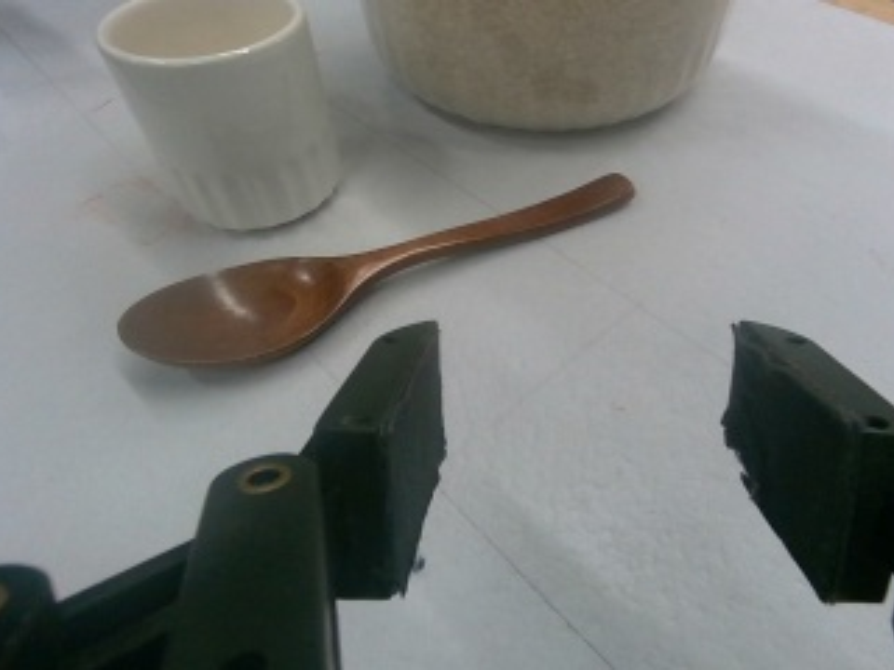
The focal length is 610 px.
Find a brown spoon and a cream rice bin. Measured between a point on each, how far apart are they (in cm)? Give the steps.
Brown spoon: at (238, 314), depth ≈ 19.1 cm
Cream rice bin: at (518, 62), depth ≈ 23.3 cm
Gap in the image plane ≈ 13.1 cm
Depth gap = 23.3 - 19.1 = 4.2 cm
Distance = √(gap in the image plane² + depth gap²) = √(13.1² + 4.2²) = 13.8 cm
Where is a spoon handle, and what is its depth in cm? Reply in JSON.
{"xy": [568, 210], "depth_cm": 23.6}
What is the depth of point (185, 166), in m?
0.20
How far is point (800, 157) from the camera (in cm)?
27.1
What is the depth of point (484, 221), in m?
0.23
